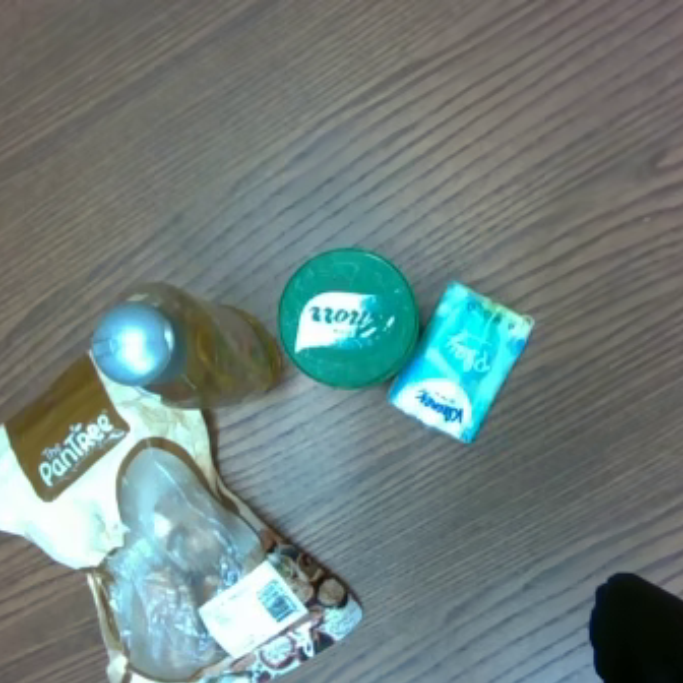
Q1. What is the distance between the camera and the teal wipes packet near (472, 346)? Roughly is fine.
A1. 35cm

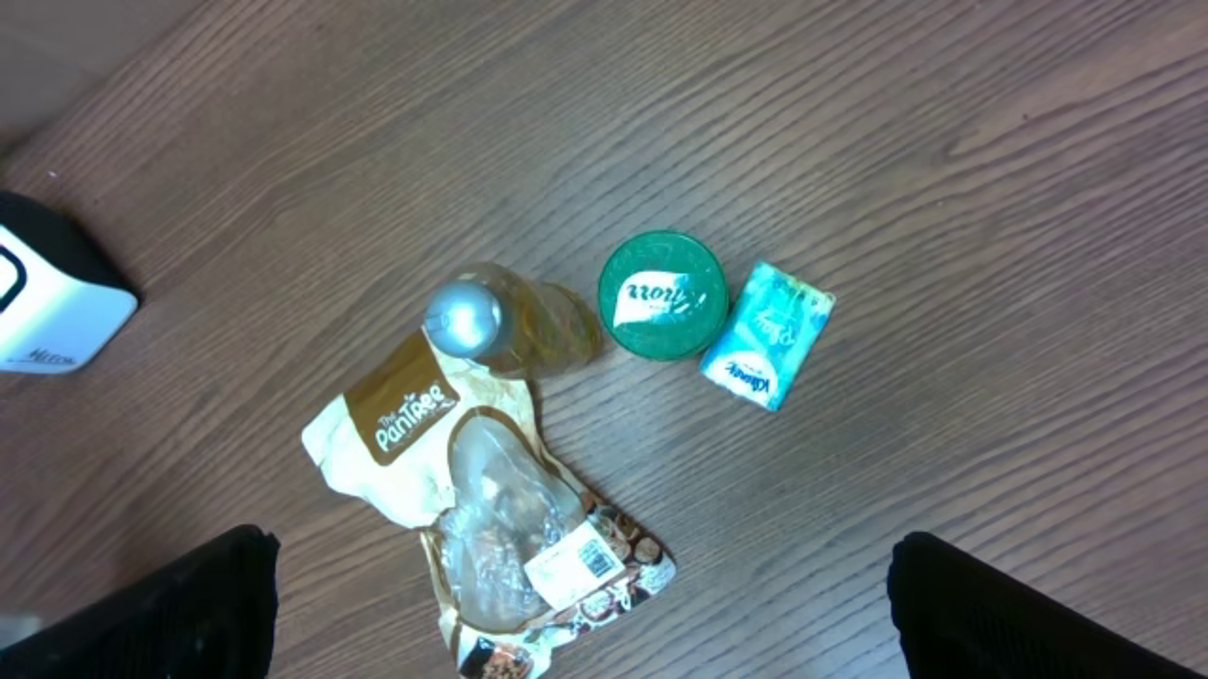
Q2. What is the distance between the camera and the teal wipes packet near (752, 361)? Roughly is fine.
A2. 35cm

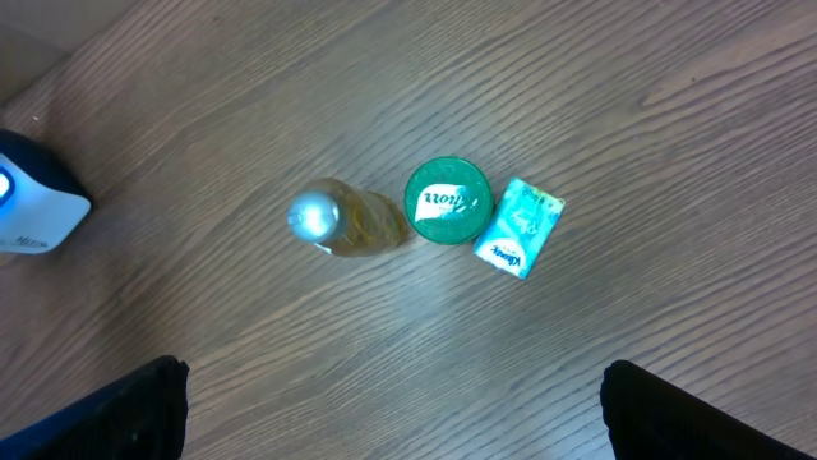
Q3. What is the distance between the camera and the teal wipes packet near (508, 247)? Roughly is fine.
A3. 35cm

